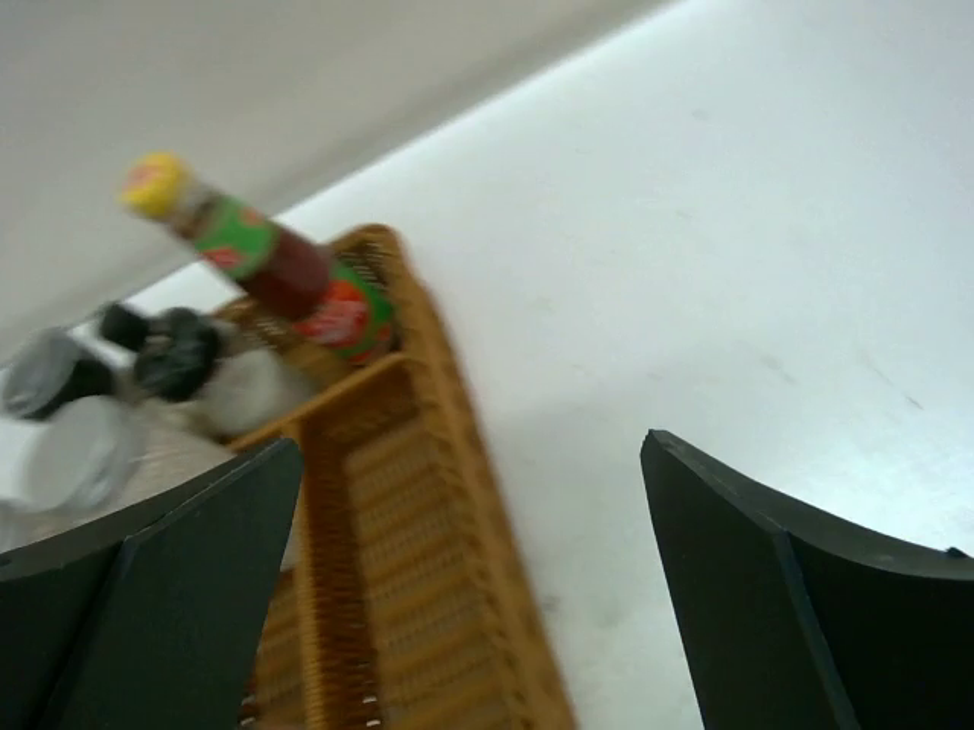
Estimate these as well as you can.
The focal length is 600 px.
the sauce bottle at (299, 282) left-right relation to gripper:
left
the wicker tray at (420, 630) lateral displacement:
0.031 meters to the left
tool tip to the wicker tray at (420, 630) along axis:
0.017 meters
the sauce bottle at (299, 282) depth value:
0.337 meters
